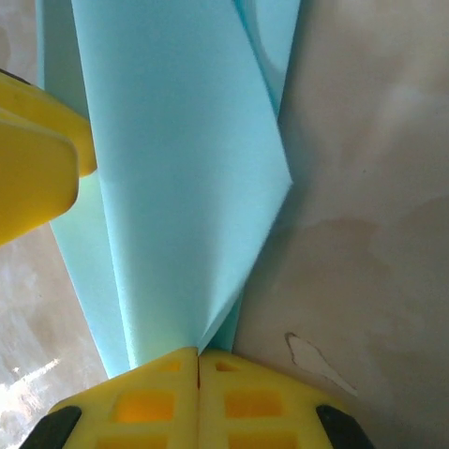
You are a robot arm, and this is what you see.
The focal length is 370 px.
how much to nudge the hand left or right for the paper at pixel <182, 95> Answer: Left 0.3 centimeters.
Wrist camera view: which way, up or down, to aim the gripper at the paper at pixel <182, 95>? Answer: Up.
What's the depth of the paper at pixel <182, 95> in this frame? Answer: 7.9 centimeters.
